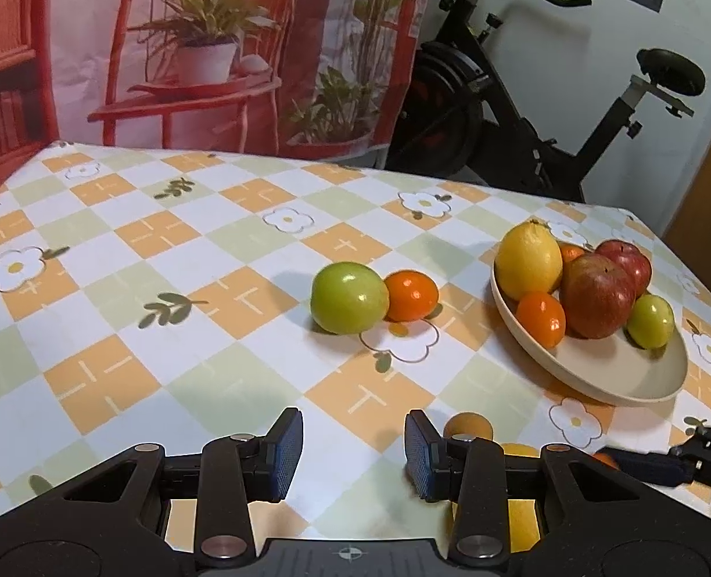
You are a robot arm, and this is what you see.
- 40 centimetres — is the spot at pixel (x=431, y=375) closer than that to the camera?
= yes
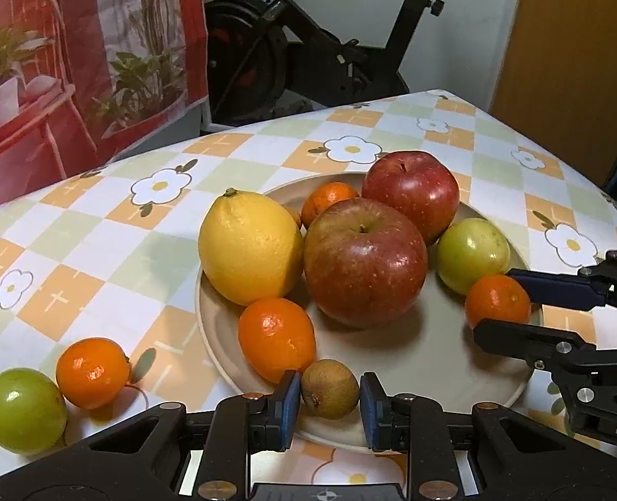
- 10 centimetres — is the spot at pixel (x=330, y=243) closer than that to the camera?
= no
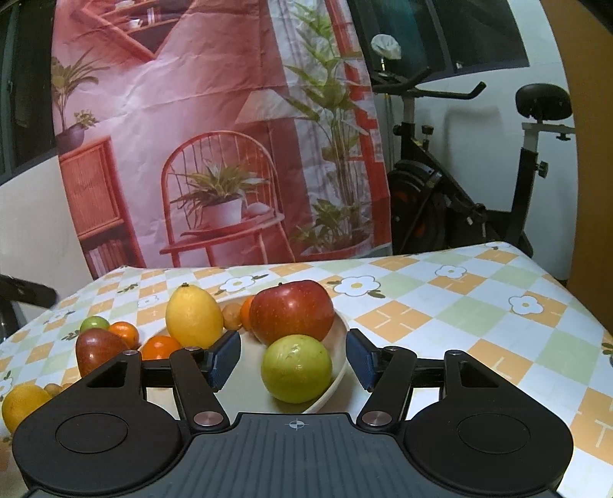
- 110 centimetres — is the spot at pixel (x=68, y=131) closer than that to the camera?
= yes
